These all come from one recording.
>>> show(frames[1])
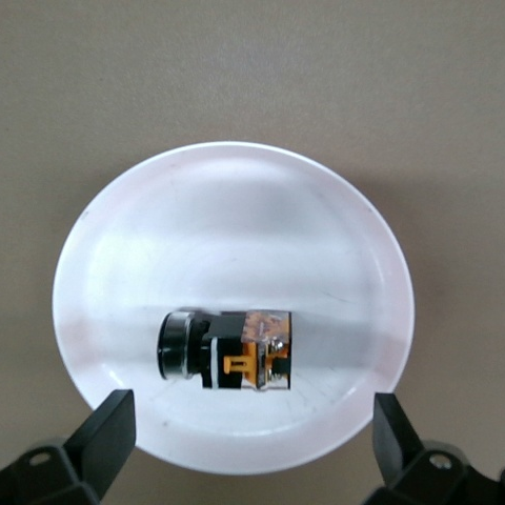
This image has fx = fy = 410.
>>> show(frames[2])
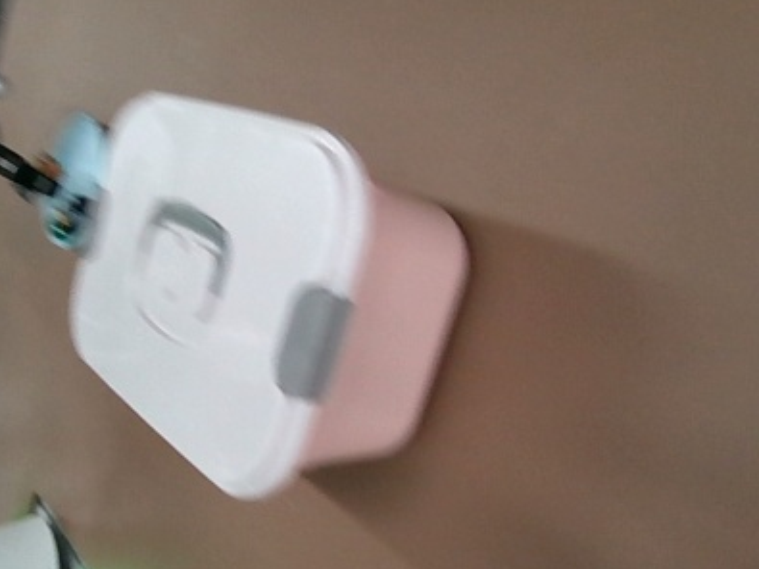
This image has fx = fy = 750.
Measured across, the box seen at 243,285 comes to 0.233 meters.
